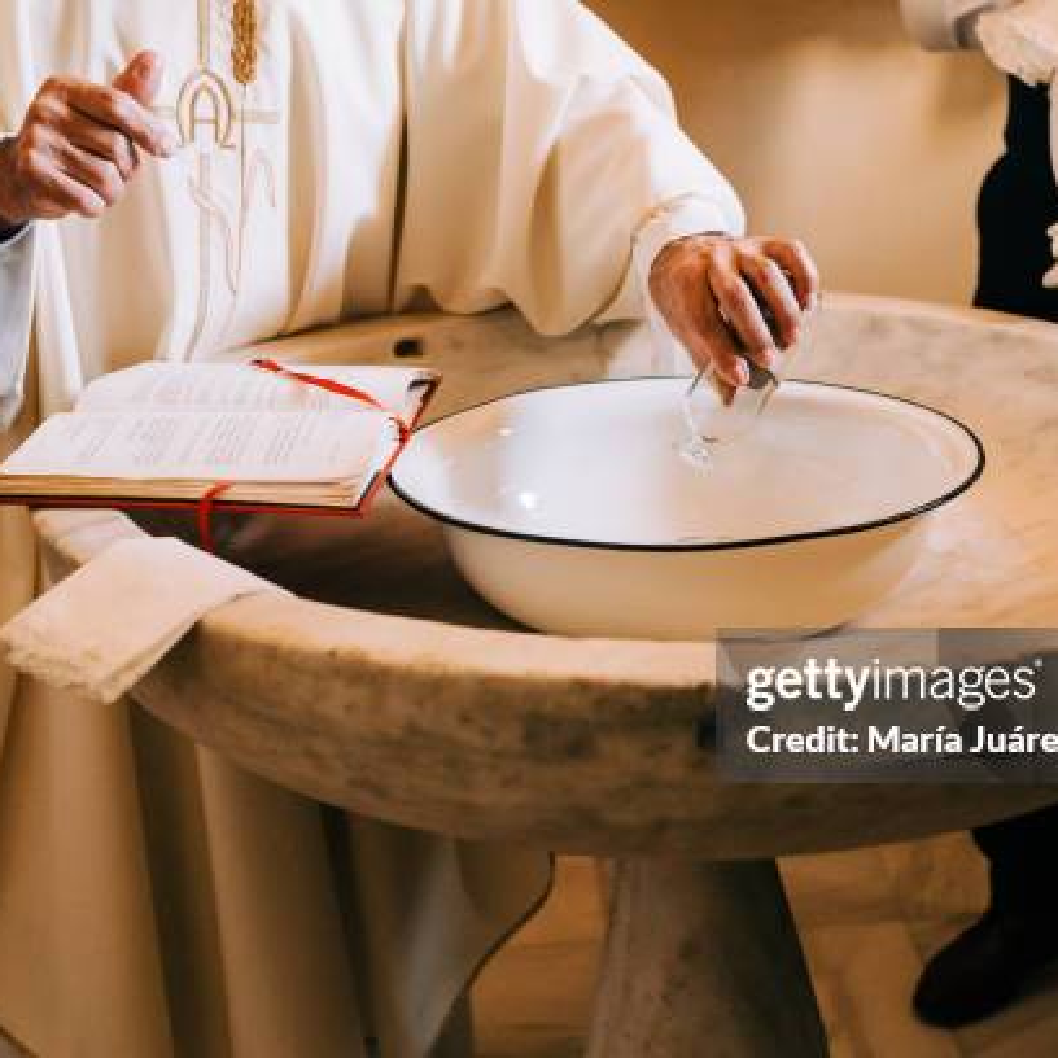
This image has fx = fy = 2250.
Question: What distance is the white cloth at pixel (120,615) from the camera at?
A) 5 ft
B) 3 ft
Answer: A) 5 ft

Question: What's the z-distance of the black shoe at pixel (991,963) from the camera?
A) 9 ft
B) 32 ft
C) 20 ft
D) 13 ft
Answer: A) 9 ft

